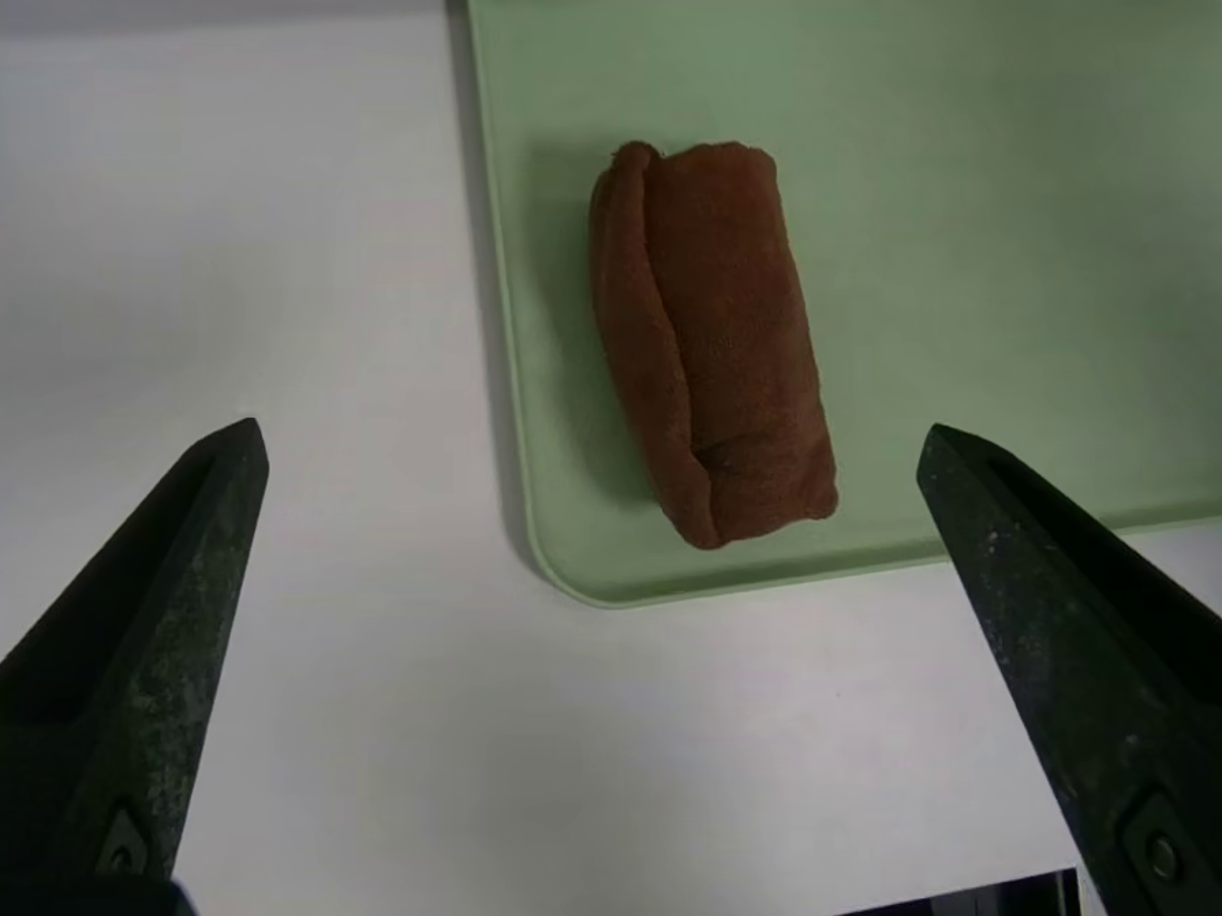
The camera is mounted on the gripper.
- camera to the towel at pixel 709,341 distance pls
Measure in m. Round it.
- about 0.28 meters
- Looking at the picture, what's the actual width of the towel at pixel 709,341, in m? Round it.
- about 0.07 meters
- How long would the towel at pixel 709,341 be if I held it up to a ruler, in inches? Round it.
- about 5 inches
